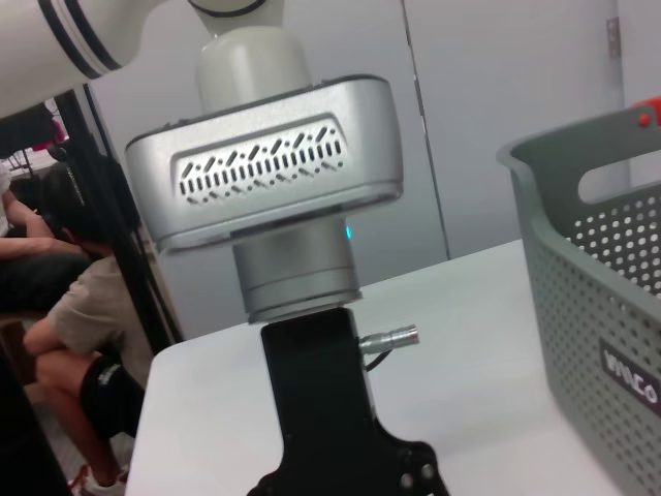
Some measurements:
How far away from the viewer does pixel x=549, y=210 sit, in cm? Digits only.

46.5

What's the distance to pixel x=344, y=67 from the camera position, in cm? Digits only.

75.5

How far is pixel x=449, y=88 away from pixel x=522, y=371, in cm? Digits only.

39.0

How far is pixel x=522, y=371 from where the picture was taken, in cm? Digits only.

52.4

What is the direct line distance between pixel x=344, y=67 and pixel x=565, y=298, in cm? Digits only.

46.6

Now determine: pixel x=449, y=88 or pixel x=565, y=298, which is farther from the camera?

pixel x=449, y=88

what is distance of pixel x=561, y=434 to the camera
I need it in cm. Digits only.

44.7

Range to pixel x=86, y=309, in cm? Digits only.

138.3

